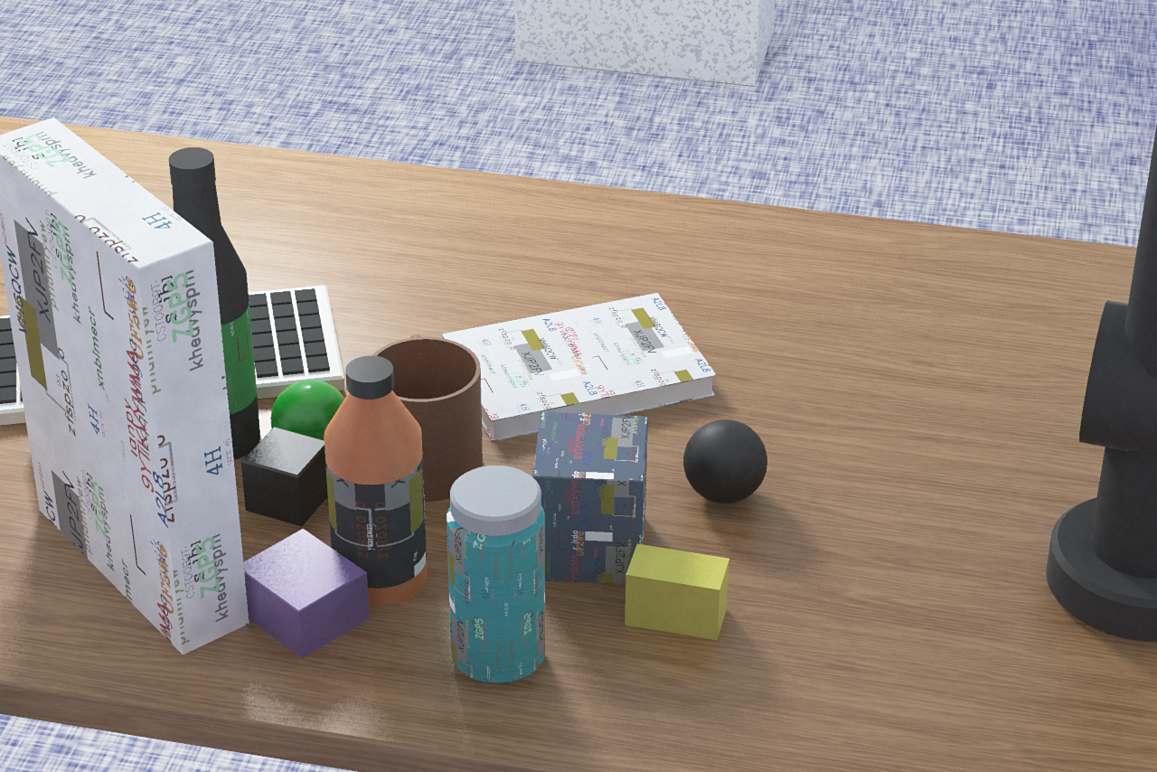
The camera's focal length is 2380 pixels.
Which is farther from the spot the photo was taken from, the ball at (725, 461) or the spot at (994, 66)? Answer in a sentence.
Between the ball at (725, 461) and the spot at (994, 66), the object deeper in the scene is the spot at (994, 66).
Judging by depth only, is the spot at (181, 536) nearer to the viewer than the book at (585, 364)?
Yes.
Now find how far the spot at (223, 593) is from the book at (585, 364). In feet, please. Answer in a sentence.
The segment joining the book at (585, 364) and the spot at (223, 593) has a length of 1.2 feet.
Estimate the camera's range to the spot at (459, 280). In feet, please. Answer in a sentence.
Relative to the camera, the spot at (459, 280) sits at a depth of 6.2 feet.
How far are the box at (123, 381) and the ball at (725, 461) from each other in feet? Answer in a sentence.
From the box at (123, 381) to the ball at (725, 461) it is 1.4 feet.
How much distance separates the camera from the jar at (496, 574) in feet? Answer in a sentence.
From the lens, the jar at (496, 574) is about 4.7 feet away.
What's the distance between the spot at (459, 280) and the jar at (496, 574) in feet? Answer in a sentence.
Going straight from the spot at (459, 280) to the jar at (496, 574) covers 1.6 feet.
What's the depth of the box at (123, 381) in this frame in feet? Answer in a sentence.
Looking through the camera, the box at (123, 381) is about 4.7 feet away.
